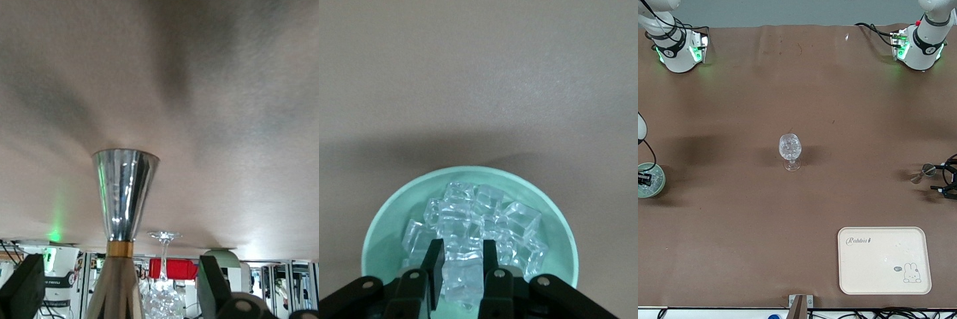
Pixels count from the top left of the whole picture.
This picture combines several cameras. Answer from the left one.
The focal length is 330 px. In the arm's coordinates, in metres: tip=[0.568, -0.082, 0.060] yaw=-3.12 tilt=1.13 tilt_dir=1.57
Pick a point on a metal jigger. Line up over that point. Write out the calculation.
Metal jigger: pixel (124, 193)
Spot straight below the gripper: (120, 280)
Error right in the picture ≈ 0.000 m
Error up in the picture ≈ -0.006 m (measured in the arm's xy plane; from this camera angle, the point appears above the landing spot)
Picture right, in the arm's axes = (cos(yaw), sin(yaw)) = (cos(-3.12), sin(-3.12)) = (-1.000, -0.022)
Picture up, in the arm's axes = (-sin(yaw), cos(yaw)) = (0.022, -1.000)
Move = error right × picture right + error up × picture up = 0.000 × (-1.000, -0.022) + (-0.006) × (0.022, -1.000) = (0.000, 0.006) m
New position = tip + move = (0.568, -0.082) + (0.000, 0.006) = (0.568, -0.076) m
Length of the move = √(0.000² + 0.006²) = 0.006 m
Lined up to begin with (within 0.02 m)? 0.006 < 0.02, so yes
